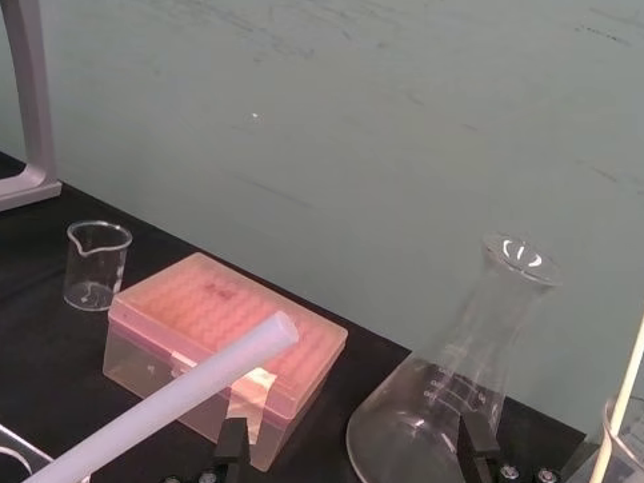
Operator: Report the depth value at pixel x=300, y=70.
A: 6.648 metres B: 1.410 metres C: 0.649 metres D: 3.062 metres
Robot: C
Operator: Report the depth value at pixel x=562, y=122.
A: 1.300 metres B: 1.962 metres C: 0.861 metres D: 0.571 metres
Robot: D
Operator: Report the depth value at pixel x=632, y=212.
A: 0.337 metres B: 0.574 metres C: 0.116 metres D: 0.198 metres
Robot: B
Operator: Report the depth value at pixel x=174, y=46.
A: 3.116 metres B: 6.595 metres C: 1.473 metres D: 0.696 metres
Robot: D
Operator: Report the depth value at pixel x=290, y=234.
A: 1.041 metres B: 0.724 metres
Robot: B
